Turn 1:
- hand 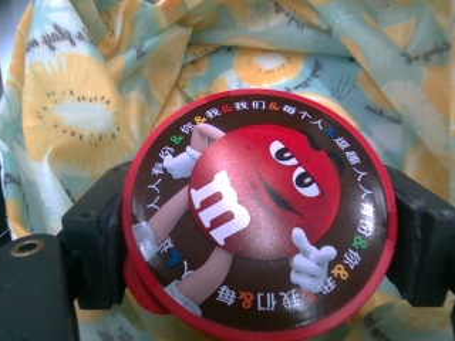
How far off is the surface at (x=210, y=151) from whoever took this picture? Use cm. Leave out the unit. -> 8.2
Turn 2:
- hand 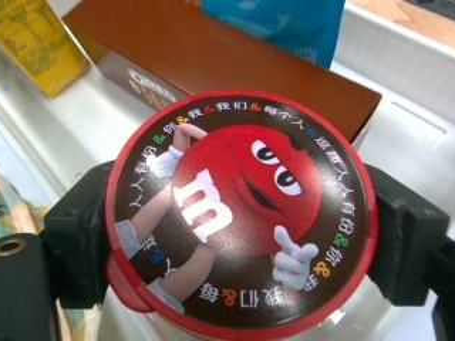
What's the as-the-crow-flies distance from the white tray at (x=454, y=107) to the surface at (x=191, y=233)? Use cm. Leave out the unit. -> 18.7
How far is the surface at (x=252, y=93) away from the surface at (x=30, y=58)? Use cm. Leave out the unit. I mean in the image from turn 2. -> 18.2
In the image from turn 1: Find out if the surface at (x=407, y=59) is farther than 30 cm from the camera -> no
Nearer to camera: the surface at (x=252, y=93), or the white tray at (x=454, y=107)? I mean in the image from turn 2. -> surface at (x=252, y=93)
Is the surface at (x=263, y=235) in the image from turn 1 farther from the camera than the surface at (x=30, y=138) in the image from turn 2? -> no
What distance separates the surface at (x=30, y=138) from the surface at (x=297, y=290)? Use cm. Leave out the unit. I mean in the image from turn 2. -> 22.2
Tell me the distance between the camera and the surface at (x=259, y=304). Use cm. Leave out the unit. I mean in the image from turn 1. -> 6.7
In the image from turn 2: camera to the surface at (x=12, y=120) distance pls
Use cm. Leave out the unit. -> 22.6
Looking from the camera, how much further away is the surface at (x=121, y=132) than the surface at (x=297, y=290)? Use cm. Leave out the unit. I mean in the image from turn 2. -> 14.1
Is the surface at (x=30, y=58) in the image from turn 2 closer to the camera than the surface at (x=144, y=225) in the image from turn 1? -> no
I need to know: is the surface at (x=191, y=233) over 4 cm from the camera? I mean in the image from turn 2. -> yes
